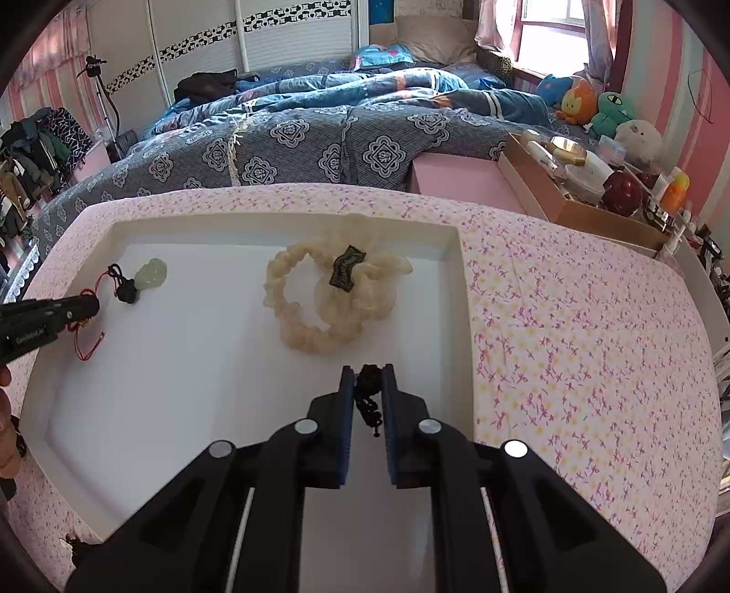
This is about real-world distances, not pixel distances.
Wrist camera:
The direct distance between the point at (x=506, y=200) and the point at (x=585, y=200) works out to 14 centimetres.
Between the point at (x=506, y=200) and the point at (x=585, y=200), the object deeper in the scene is the point at (x=506, y=200).
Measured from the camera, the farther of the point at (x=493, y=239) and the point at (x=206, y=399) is the point at (x=493, y=239).
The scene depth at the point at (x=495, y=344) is 16 centimetres.
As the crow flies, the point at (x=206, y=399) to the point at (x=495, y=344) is 18 centimetres.
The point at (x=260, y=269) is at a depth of 19 centimetres.
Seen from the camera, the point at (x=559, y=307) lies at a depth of 17 centimetres.
